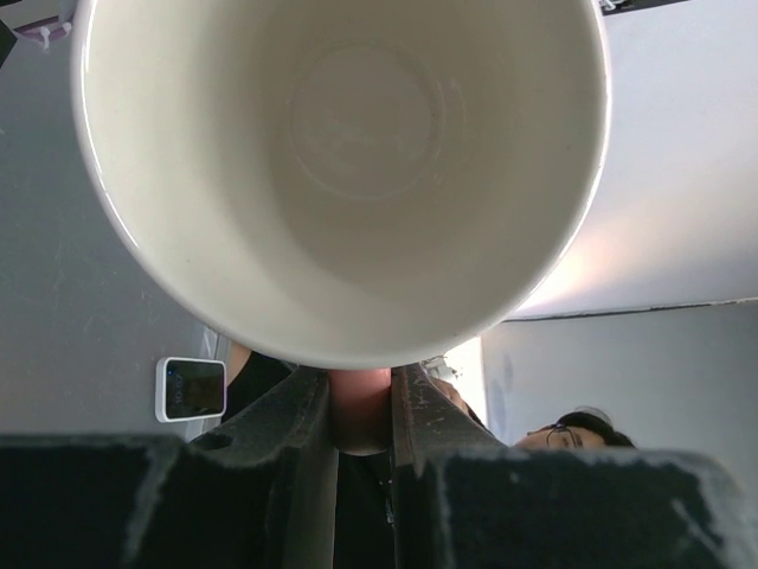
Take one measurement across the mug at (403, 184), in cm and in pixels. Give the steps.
True size ≈ 8.0 cm
Endpoints: (95, 184), (596, 184)
Size in pixels = 596 − 95 = 501 px
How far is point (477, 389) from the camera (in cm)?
260.8
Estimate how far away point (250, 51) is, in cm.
10.4
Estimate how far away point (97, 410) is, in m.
0.50
